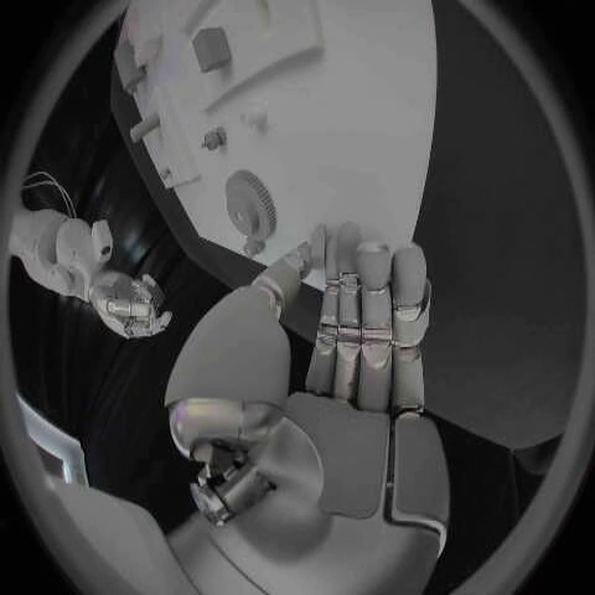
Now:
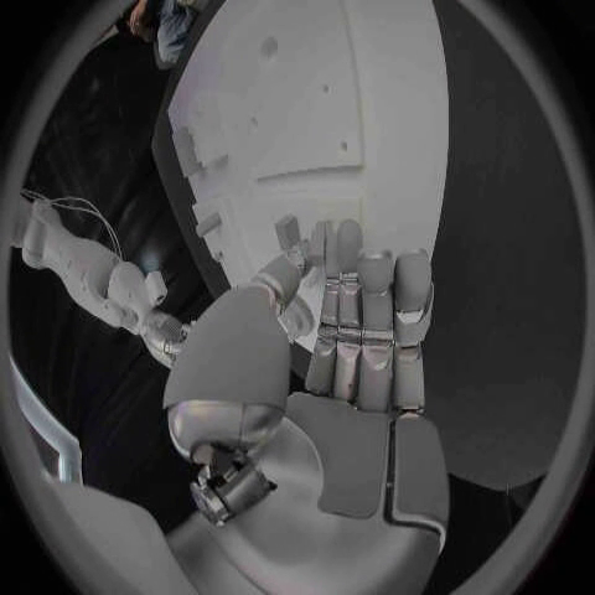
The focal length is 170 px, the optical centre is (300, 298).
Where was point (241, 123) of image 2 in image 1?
out of view
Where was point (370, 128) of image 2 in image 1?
out of view
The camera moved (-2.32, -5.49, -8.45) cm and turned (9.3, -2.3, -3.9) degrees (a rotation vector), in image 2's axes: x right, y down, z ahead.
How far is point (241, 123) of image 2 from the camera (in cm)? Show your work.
In image 1: out of view, so can't triangulate
Depth ~ 12.0 cm
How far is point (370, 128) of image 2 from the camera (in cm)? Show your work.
In image 1: out of view, so can't triangulate
Depth ~ 7.7 cm
